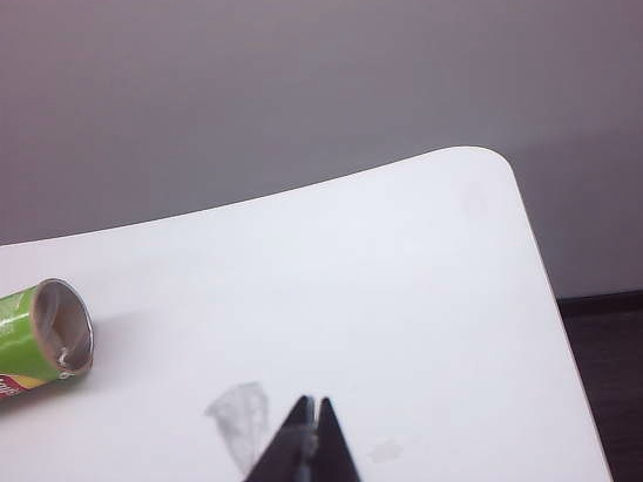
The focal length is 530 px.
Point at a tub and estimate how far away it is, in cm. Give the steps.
Pixel: (22, 352)
Opposite edges: (14, 293), (43, 384)
Apparent size = √((43 − 14)² + (384 − 293)²) = 96 px
Physical size ≈ 6.4 cm
Distance from the camera = focal length × physical size / apparent size = 530 × 6.4 / 96 = 35.3 cm
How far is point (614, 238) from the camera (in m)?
0.963
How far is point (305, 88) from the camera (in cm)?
75.6
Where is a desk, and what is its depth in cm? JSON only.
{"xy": [392, 272], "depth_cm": 39.2}
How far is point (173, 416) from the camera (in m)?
0.340
